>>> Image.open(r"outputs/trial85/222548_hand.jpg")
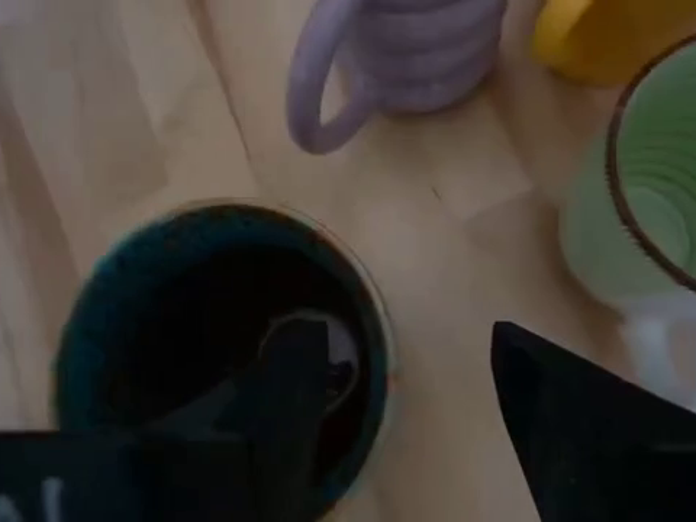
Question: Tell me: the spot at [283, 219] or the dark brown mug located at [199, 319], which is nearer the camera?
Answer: The spot at [283, 219].

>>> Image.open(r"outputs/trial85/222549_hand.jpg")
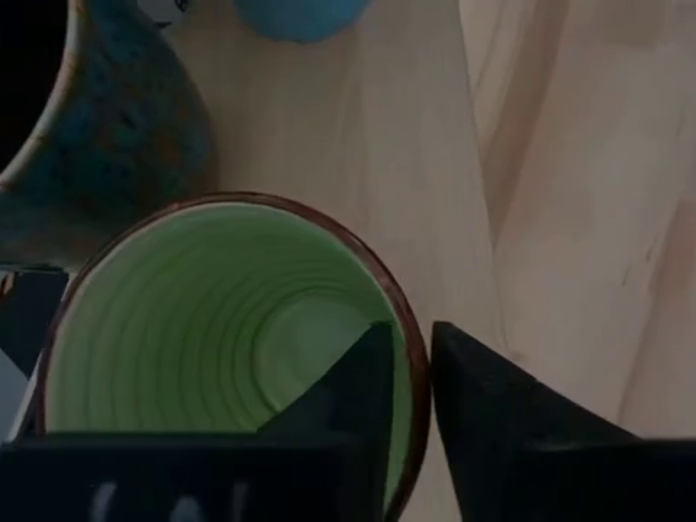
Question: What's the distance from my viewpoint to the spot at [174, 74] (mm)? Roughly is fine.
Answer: 143 mm.

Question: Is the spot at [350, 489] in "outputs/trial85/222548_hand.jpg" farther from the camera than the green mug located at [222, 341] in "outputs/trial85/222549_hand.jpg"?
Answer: Nope.

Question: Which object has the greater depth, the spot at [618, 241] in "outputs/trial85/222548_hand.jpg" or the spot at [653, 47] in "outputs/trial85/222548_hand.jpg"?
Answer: The spot at [653, 47] in "outputs/trial85/222548_hand.jpg".

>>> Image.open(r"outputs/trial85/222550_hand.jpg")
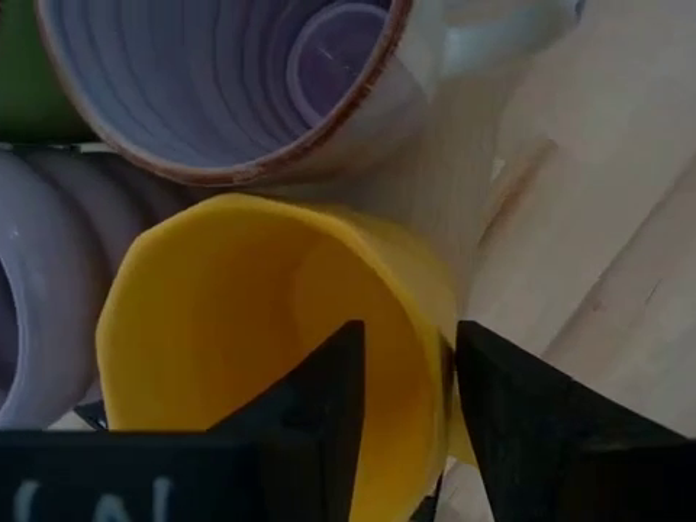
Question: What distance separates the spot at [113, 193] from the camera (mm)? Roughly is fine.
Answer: 153 mm.

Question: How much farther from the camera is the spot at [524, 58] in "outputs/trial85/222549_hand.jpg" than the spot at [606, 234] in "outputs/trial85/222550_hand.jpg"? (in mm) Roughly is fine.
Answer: 54 mm.

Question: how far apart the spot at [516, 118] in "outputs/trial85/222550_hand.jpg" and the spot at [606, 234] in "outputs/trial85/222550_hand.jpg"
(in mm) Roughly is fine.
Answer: 95 mm.

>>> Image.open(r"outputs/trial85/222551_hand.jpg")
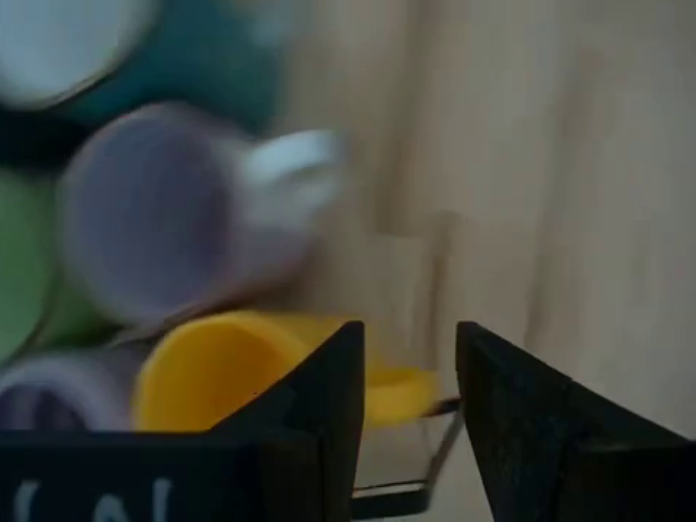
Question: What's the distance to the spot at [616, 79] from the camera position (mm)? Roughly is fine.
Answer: 349 mm.

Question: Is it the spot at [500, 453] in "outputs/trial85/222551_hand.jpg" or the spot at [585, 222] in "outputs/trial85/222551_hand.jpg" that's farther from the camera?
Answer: The spot at [585, 222] in "outputs/trial85/222551_hand.jpg".

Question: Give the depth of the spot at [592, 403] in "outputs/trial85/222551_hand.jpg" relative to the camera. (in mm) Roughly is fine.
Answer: 65 mm.

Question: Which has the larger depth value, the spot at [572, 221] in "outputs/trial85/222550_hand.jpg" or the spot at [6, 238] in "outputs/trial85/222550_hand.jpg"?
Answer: The spot at [572, 221] in "outputs/trial85/222550_hand.jpg".

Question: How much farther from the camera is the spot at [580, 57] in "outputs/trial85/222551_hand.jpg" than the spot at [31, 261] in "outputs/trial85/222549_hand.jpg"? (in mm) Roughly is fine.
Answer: 225 mm.

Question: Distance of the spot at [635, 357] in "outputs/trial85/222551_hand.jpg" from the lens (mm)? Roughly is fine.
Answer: 341 mm.

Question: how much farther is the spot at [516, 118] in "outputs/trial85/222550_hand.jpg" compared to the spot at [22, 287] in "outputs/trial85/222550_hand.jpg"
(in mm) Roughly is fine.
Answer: 187 mm.

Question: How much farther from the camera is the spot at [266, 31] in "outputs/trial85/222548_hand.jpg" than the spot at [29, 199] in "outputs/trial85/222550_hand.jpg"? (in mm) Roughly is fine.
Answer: 157 mm.

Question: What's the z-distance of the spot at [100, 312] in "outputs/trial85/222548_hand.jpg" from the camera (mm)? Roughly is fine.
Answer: 145 mm.

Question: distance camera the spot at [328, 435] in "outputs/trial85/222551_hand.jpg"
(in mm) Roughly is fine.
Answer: 65 mm.

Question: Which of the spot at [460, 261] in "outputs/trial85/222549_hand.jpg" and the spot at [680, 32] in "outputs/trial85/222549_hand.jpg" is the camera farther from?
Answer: The spot at [680, 32] in "outputs/trial85/222549_hand.jpg".

